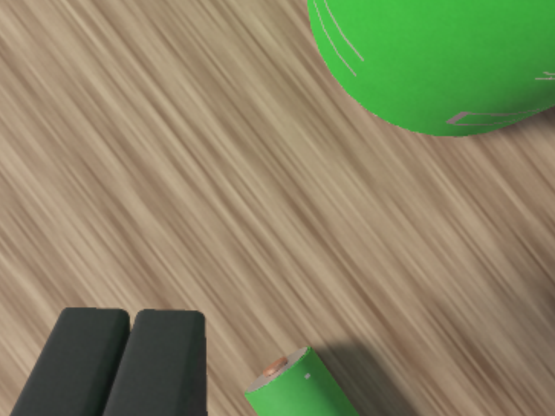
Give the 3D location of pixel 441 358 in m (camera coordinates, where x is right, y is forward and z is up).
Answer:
(0.038, 0.184, -0.035)

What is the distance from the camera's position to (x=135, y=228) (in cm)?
18.5

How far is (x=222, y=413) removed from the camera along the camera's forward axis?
18.4cm

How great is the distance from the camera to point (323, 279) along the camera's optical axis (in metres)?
0.184

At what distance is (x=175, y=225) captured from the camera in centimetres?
18.5

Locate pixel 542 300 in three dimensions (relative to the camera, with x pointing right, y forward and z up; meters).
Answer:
(0.062, 0.184, -0.022)

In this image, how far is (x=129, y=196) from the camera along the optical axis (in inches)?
7.30

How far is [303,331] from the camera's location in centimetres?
18.4

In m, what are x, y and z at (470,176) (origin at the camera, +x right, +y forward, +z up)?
(0.045, 0.184, 0.007)

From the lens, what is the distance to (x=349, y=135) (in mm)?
185

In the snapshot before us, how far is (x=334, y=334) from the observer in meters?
0.184

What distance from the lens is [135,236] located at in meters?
0.185
